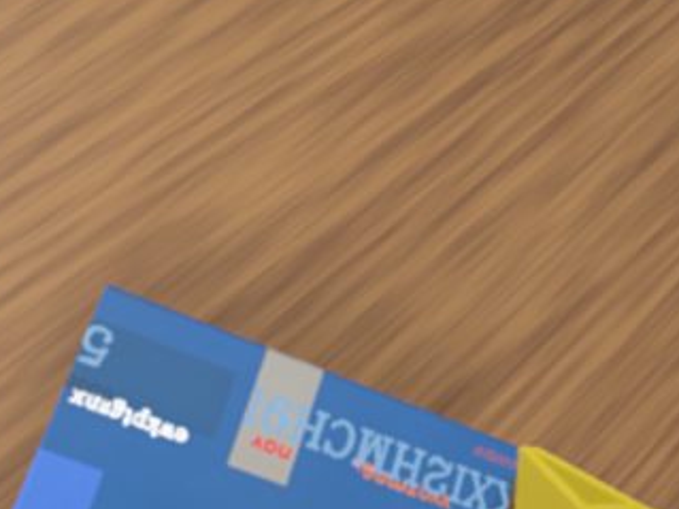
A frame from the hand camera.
How far do you reckon the surface at 247,367 is from the surface at 426,473?
4.5 cm
How far from the camera would you say the surface at 433,67 is?
20.9 cm
Would you say the surface at 196,73 or the surface at 426,473 is farther from the camera?
The surface at 196,73
